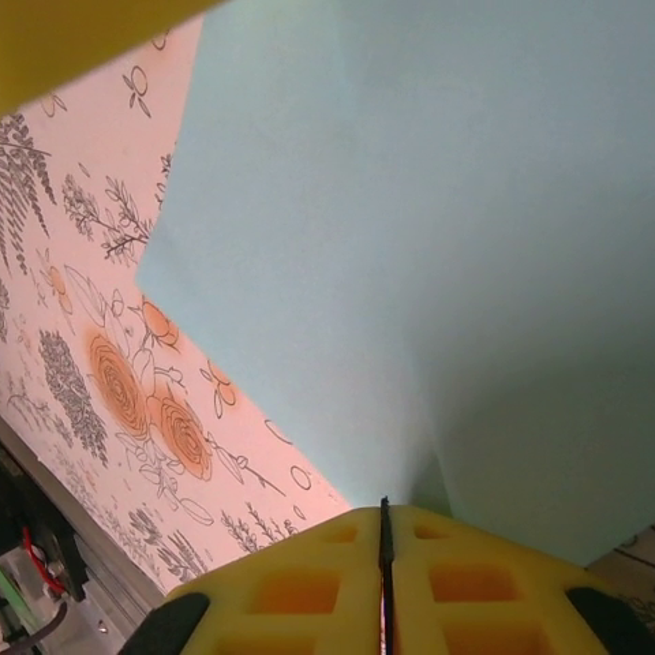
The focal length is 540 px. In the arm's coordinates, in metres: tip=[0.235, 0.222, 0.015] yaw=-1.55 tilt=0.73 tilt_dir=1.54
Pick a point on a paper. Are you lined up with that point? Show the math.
Paper: pixel (491, 249)
Spot straight below the gripper: (408, 510)
Offset right in the image ~ 0.013 m
Offset up in the image ~ 0.052 m
Image right, in the arm's axes = (cos(yaw), sin(yaw)) = (cos(-1.55), sin(-1.55)) = (0.021, -1.000)
Image up, in the arm's axes = (-sin(yaw), cos(yaw)) = (1.000, 0.021)
Move = offset right * image right + offset up * image up = 0.013 * (0.021, -1.000) + 0.052 * (1.000, 0.021) = (0.052, -0.012) m
Goal = tip + move = (0.235, 0.222) + (0.052, -0.012) = (0.287, 0.210) m
Distance to move = sqrt(0.052**2 + (-0.012)**2) = 0.053 m
Lined up (within 0.02 m)? 0.053 >= 0.02, so no
